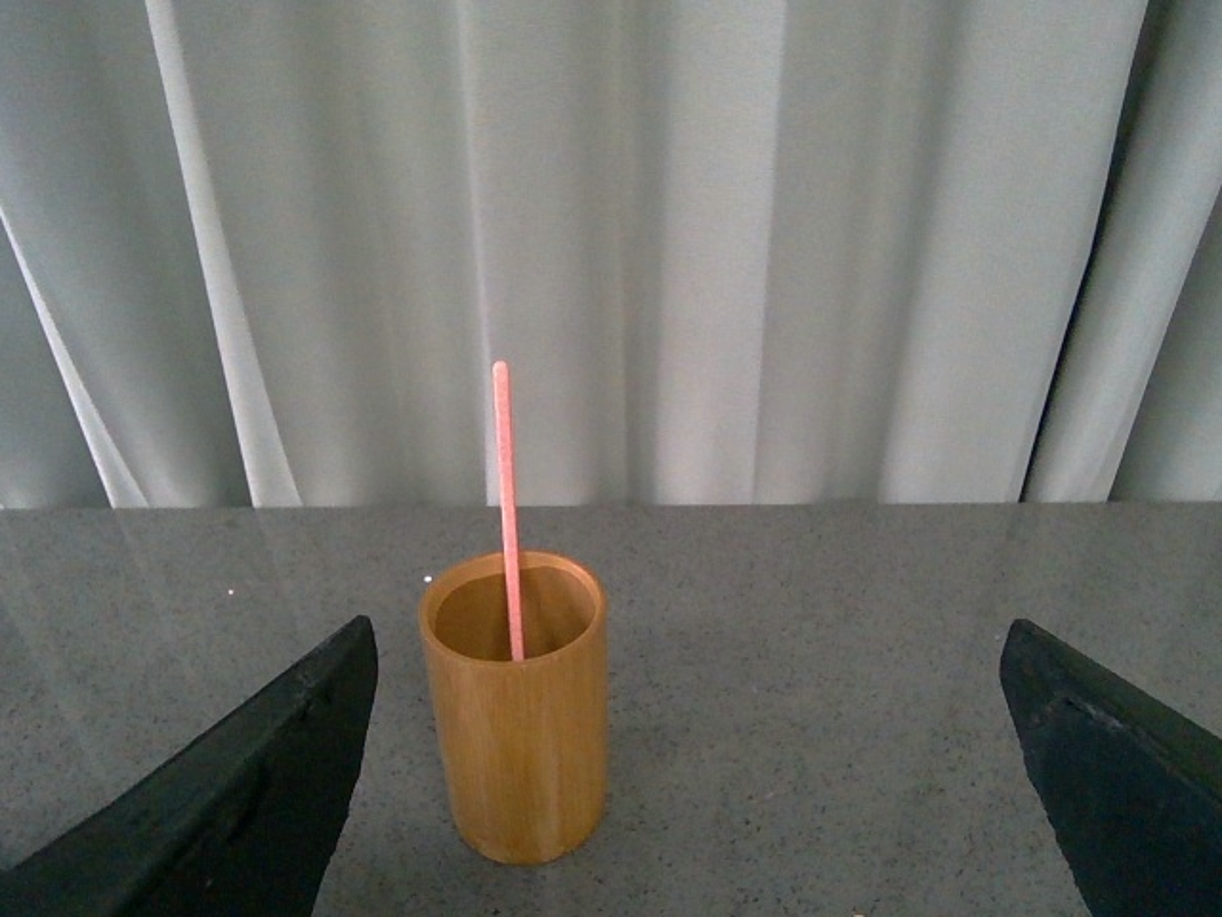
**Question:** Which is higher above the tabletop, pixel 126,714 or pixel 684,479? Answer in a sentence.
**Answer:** Of pixel 126,714 and pixel 684,479, pixel 684,479 is higher.

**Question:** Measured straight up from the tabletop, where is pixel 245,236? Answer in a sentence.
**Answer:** Relative to the tabletop, the height of pixel 245,236 is 233 mm.

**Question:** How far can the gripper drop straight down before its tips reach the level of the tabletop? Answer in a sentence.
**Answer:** The fingertips are 284 mm off the tabletop.

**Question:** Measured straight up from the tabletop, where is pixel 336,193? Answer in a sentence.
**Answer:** Relative to the tabletop, the height of pixel 336,193 is 256 mm.

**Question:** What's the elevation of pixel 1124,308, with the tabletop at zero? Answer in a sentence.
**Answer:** Pixel 1124,308 is 173 mm above the tabletop.

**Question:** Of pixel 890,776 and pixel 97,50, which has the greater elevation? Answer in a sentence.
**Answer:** The one that's higher is pixel 97,50.

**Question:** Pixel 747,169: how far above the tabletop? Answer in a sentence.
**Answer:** Relative to the tabletop, the height of pixel 747,169 is 272 mm.

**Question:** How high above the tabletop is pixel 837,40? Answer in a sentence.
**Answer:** Relative to the tabletop, the height of pixel 837,40 is 348 mm.

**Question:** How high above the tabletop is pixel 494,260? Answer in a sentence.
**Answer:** Relative to the tabletop, the height of pixel 494,260 is 214 mm.

